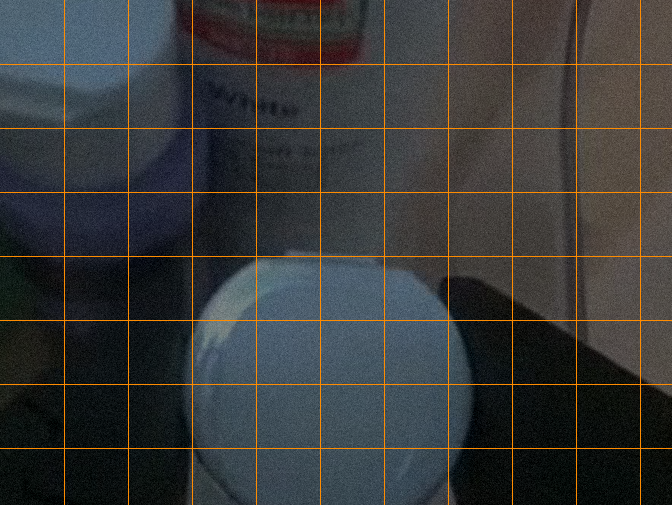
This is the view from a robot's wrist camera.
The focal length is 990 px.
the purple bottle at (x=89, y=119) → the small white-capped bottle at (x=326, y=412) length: 47 mm
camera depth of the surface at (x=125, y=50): 112 mm
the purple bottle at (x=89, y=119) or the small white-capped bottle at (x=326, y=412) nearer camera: The small white-capped bottle
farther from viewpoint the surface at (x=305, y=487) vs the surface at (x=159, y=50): The surface at (x=159, y=50)
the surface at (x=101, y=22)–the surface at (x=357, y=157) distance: 54 mm
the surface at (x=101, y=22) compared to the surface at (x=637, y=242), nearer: The surface at (x=101, y=22)
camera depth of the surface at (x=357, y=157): 156 mm
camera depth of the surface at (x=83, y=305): 153 mm
